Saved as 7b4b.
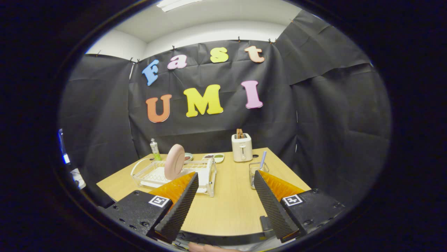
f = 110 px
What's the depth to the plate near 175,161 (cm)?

41.8 cm

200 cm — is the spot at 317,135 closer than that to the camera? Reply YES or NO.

YES

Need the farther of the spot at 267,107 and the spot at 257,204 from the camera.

the spot at 267,107

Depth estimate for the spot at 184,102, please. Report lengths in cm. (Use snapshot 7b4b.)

97.2 cm

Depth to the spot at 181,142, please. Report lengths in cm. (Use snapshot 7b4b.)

100.7 cm

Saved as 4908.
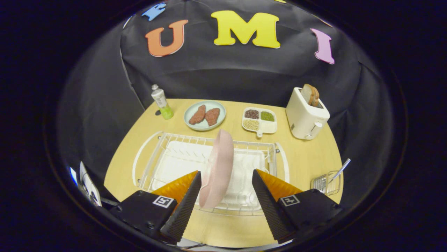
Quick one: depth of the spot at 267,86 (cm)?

58.3 cm

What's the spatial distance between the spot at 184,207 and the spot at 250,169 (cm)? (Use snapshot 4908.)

31.9 cm

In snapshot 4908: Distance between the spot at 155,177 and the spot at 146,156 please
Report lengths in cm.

12.6 cm

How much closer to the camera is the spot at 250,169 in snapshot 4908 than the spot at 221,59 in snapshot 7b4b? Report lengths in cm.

56.0 cm

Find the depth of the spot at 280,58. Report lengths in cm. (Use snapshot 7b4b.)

88.0 cm

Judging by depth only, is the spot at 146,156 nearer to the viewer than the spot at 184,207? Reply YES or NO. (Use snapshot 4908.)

NO

